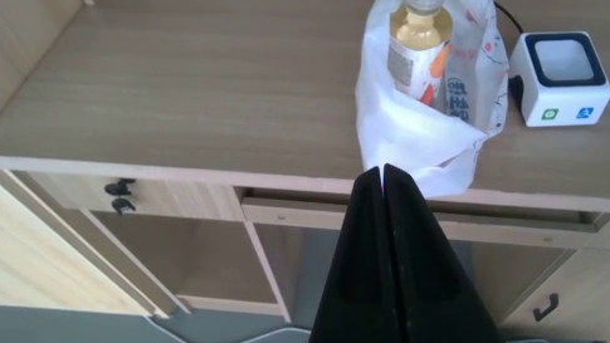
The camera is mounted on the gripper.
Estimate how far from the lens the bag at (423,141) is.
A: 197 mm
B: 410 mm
B
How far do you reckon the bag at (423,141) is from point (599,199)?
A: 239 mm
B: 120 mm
A
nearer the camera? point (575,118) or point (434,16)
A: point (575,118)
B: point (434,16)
B
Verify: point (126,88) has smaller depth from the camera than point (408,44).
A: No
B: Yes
A
